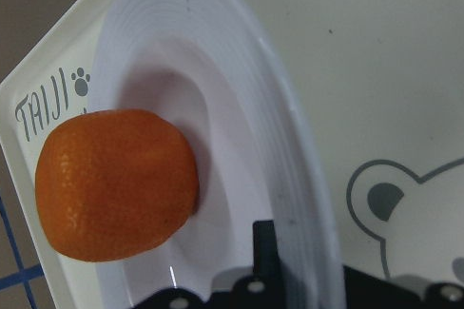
What direction, left or right, puts the gripper in line with the tray at (x=396, y=31)?
Answer:
Right
Distance of the tray at (x=396, y=31) from the lens?
Answer:
6.9 inches
